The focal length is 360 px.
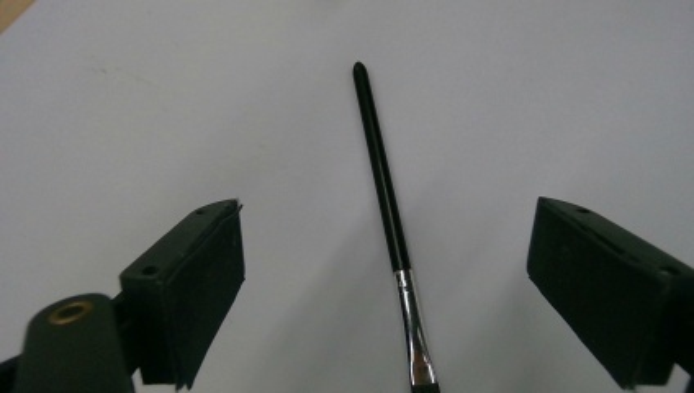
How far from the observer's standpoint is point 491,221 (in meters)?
0.144

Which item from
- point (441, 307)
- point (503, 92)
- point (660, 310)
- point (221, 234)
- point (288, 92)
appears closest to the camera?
point (660, 310)

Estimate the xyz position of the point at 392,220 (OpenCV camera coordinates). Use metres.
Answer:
(0.019, 0.010, 0.149)

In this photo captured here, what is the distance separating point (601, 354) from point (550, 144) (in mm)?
98

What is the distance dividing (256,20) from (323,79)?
0.206ft

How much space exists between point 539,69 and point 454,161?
0.196ft

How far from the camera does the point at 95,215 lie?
183 mm

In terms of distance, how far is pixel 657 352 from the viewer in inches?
2.52

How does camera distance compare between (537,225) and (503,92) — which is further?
(503,92)

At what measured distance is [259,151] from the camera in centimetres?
17.7

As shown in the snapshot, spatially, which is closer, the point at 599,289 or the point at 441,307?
the point at 599,289

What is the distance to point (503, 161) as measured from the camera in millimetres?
151

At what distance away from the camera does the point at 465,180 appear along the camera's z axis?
15.2cm

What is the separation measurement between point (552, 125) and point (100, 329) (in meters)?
0.168

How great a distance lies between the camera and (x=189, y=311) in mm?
70

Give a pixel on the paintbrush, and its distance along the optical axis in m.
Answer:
(388, 200), 0.152 m

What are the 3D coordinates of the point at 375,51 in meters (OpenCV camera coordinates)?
(0.014, -0.075, 0.183)

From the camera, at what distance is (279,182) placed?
169 millimetres
